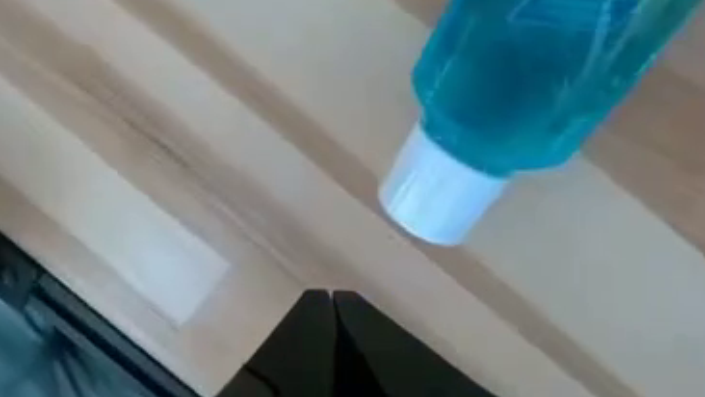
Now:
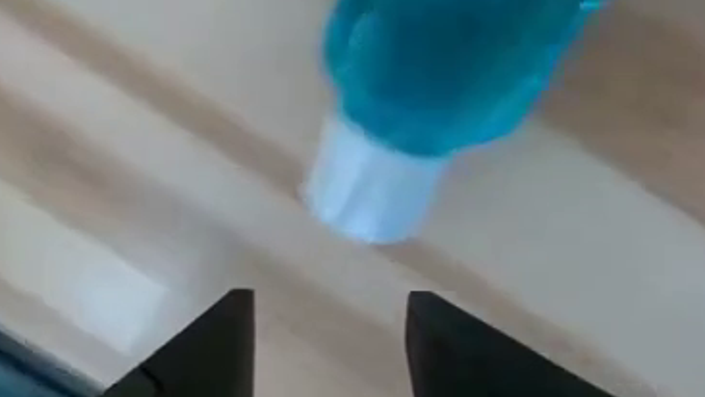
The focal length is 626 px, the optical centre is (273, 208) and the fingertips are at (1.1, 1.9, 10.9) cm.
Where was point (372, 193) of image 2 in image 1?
[440, 201]
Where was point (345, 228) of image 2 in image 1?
[412, 228]
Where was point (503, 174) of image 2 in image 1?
[549, 202]
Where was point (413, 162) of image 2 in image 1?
[479, 179]
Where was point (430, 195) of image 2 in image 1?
[486, 208]
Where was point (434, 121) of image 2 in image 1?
[502, 147]
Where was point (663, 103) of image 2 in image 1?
[692, 153]
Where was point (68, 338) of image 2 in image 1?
[123, 295]
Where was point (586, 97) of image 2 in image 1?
[629, 143]
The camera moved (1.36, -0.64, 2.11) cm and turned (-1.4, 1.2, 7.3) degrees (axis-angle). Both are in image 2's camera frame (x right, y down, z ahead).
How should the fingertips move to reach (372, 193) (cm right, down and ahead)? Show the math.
In image 1: (440, 201)
Lens distortion: small
Corrected for the turn = (440, 201) rotated by (1.4, -1.2, -7.3) degrees = (423, 166)
Disparity in x = 423 - 372 = 51 px
Pixels from centre = 423 - 273 = 150 px
Depth = (focal length × move right - pixels from centre × move ahead) / disparity = (626 × 1.36 - 150 × 2.11) / 51 = (851.36 - 316.5) / 51 = 534.86 / 51 = 10.5 cm
Right of the camera = (x - centre x) × depth / focal length = (372 - 273) × 10.5 / 626 = 1.7 cm
Down from the camera = (y - centre y) × depth / focal length = (193 - 208) × 10.5 / 626 = -0.3 cm
From the fingertips = (right, down, depth) - fingertips = (1.7, -0.3, 10.5) - (1.1, 1.9, 10.9) = (0.6, -2.2, -0.4) cm
Would closing now pinch that exact spot? no
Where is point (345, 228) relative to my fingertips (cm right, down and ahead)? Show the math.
In image 1: (412, 228)
Lens distortion: small
Corrected for the turn = (412, 228) rotated by (1.4, -1.2, -7.3) degrees = (399, 196)
Disparity in x = 399 - 345 = 54 px
Pixels from centre = 399 - 273 = 126 px
Depth = (focal length × move right - pixels from centre × move ahead) / disparity = (626 × 1.36 - 126 × 2.11) / 54 = (851.36 - 265.86) / 54 = 585.5 / 54 = 10.8 cm
Right of the camera = (x - centre x) × depth / focal length = (345 - 273) × 10.8 / 626 = 1.2 cm
Down from the camera = (y - centre y) × depth / focal length = (228 - 208) × 10.8 / 626 = 0.3 cm
From the fingertips = (right, down, depth) - fingertips = (1.2, 0.3, 10.8) - (1.1, 1.9, 10.9) = (0.1, -1.6, -0.1) cm
Would closing now pinch that exact spot? maybe
